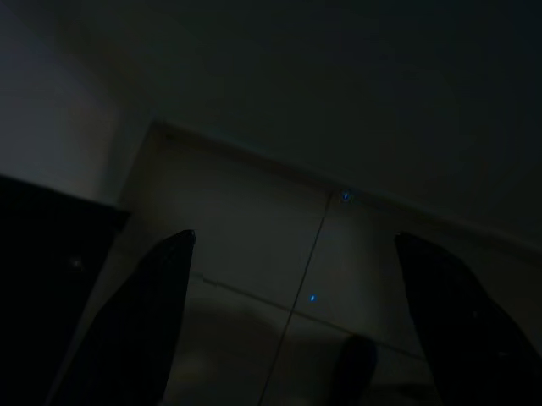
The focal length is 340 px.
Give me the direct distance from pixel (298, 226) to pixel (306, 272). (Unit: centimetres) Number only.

9.6

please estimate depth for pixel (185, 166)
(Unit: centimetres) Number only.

73.7

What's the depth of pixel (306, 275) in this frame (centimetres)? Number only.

66.1

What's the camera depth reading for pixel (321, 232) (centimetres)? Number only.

68.1

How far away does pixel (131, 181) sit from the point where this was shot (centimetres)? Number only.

66.9

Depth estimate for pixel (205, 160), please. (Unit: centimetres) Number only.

74.0

